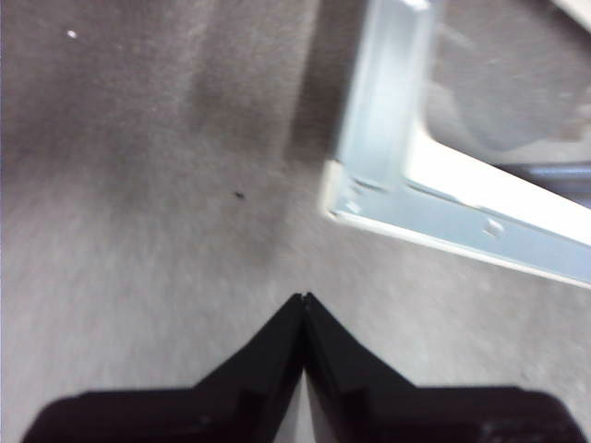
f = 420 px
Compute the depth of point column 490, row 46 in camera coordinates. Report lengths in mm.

234

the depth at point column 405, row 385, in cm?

7.7

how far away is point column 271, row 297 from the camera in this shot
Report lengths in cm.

18.3

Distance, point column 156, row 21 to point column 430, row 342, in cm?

20.3

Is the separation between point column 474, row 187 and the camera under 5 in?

no

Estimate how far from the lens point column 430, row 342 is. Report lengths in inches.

9.2

